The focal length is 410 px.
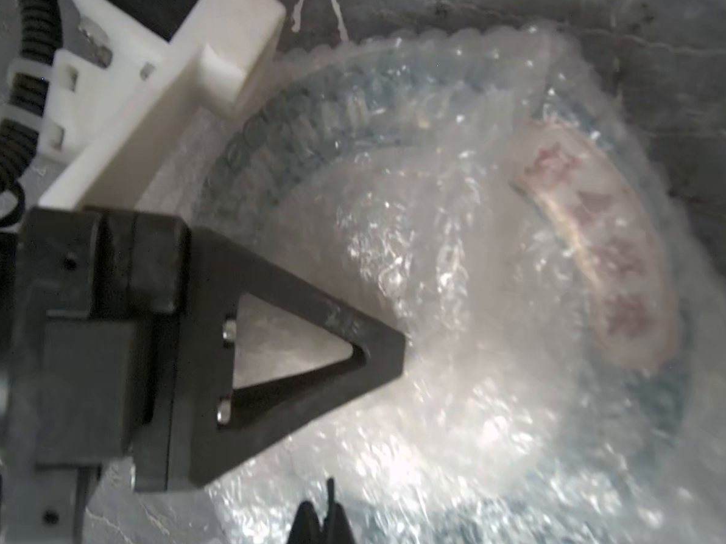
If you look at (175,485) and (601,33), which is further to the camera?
(601,33)

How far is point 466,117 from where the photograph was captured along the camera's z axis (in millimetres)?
135

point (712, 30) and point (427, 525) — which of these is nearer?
point (712, 30)

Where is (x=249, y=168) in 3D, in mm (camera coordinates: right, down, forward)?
(-45, -37, 156)

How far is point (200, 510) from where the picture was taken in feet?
0.68

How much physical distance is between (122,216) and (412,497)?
0.13 meters

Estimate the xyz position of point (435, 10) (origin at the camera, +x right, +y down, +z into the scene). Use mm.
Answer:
(24, -84, 147)

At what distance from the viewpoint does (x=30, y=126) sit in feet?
0.35

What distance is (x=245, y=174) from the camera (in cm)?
15.7

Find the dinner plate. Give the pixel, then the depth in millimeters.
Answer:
(318, 111), 148 millimeters

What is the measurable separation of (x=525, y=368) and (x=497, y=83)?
0.274ft

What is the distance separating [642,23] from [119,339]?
0.16 meters

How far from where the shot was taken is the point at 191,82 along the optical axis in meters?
0.11

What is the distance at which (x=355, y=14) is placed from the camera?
0.16 meters

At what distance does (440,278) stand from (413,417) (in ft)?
0.15

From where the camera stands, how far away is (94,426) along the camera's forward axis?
0.254 ft

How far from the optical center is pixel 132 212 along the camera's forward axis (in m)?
0.09

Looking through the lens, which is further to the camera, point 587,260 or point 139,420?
point 587,260
